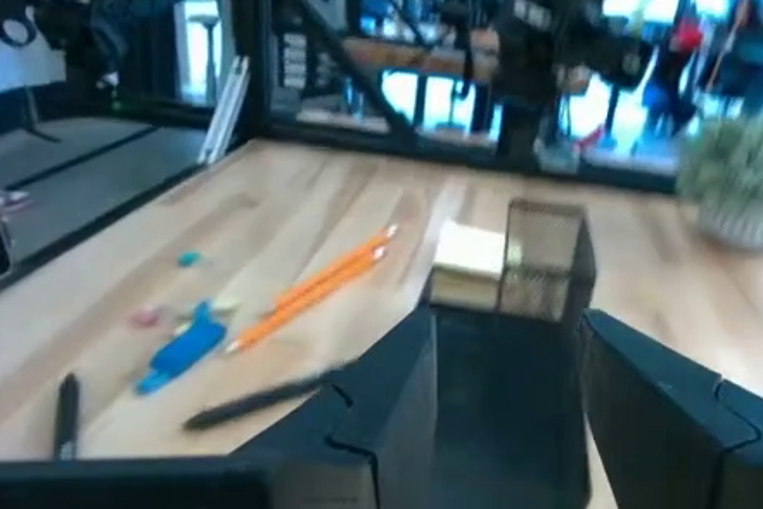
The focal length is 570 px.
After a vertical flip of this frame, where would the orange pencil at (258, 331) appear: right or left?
left

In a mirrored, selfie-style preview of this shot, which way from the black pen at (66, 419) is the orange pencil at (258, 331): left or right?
left

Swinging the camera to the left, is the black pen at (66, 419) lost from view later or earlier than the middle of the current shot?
later

